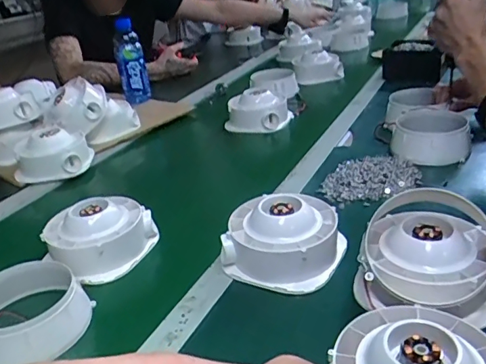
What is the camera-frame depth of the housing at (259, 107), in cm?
101.6
